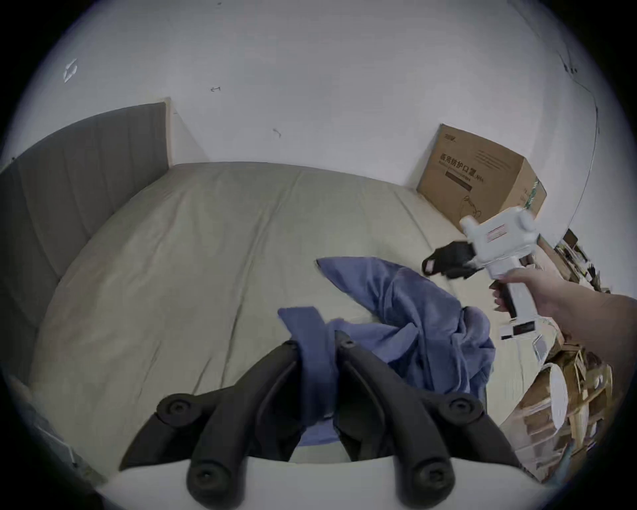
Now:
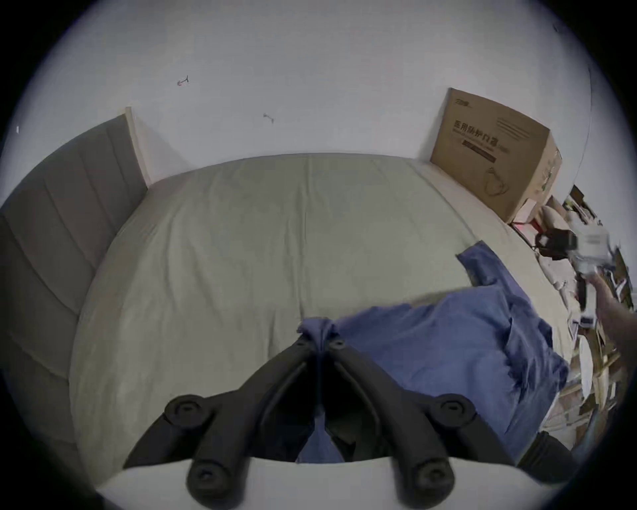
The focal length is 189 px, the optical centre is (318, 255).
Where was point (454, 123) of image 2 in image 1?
[440, 156]
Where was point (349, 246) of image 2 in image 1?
[305, 226]
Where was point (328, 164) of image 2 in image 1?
[316, 176]
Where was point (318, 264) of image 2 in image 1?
[277, 231]
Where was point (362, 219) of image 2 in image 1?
[324, 213]
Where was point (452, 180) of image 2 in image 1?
[430, 206]
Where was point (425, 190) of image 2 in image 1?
[394, 207]
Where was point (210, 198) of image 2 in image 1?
[217, 183]
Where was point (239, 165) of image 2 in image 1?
[245, 165]
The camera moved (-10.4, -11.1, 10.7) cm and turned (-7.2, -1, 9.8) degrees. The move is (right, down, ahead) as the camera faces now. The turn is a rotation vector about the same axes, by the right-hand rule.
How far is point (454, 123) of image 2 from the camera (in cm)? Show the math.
Match in image 1: (440, 156)
Lens distortion: too large to triangulate
Depth by eye ≈ 67.8 cm
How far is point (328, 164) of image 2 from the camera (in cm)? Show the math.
Match in image 1: (316, 176)
Lens distortion: too large to triangulate
Depth by eye ≈ 65.8 cm
